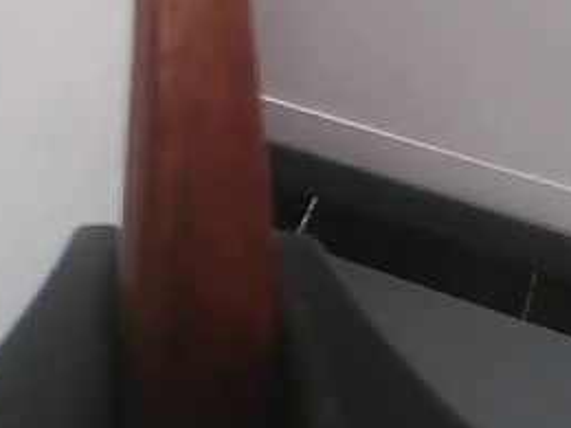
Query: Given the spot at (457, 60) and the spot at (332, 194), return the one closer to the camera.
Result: spot at (457, 60)
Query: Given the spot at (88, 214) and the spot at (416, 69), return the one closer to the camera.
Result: spot at (88, 214)
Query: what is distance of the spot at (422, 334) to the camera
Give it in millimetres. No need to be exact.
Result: 1133
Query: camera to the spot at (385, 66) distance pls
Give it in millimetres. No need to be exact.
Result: 1024
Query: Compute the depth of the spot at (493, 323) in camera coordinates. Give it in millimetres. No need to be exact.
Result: 1127
